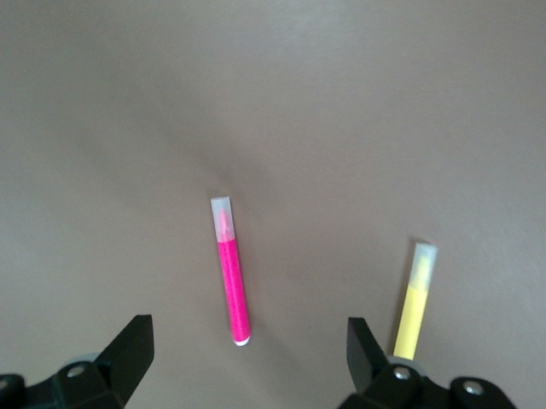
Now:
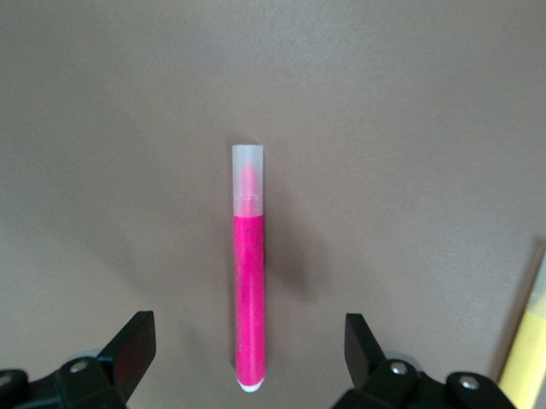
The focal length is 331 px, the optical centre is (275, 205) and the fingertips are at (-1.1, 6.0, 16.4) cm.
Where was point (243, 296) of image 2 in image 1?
[228, 288]
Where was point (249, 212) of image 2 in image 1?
[226, 238]
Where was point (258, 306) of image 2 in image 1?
[240, 293]
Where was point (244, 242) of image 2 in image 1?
[225, 256]
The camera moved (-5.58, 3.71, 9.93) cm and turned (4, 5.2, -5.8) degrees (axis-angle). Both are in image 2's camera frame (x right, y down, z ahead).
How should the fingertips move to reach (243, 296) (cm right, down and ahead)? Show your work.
Match in image 1: (228, 288)
Lens distortion: small
Without the rotation = (228, 288) rotated by (-4, -5.2, 5.8) degrees = (186, 308)
Shift in x = 186 - 243 = -57 px
Pixels from centre = 186 - 275 = -89 px
Depth = (focal length * move right - pixels from centre * move ahead) / shift = (331 * (-5.58) - (-89) * 9.93) / (-57) = (-1846.98 - (-883.77)) / (-57) = -963.21 / (-57) = 16.9 cm
Right of the camera = (x - centre x) * depth / focal length = (243 - 275) * 16.9 / 331 = -1.6 cm
Down from the camera = (y - centre y) * depth / focal length = (296 - 205) * 16.9 / 331 = 4.6 cm
Offset = (right, down, depth) - fingertips = (-1.6, 4.6, 16.9) - (-1.1, 6.0, 16.4) = (-0.5, -1.4, 0.5) cm
If I closed now, would that point be between the fingertips? maybe
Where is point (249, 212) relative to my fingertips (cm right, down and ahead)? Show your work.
Match in image 1: (226, 238)
Lens distortion: small
Without the rotation = (226, 238) rotated by (-4, -5.2, 5.8) degrees = (190, 256)
Shift in x = 190 - 249 = -59 px
Pixels from centre = 190 - 275 = -85 px
Depth = (focal length * move right - pixels from centre * move ahead) / shift = (331 * (-5.58) - (-85) * 9.93) / (-59) = (-1846.98 - (-844.05)) / (-59) = -1002.93 / (-59) = 17.0 cm
Right of the camera = (x - centre x) * depth / focal length = (249 - 275) * 17.0 / 331 = -1.3 cm
Down from the camera = (y - centre y) * depth / focal length = (212 - 205) * 17.0 / 331 = 0.4 cm
Offset = (right, down, depth) - fingertips = (-1.3, 0.4, 17.0) - (-1.1, 6.0, 16.4) = (-0.2, -5.6, 0.6) cm
If I closed now, would that point be between the fingertips? no
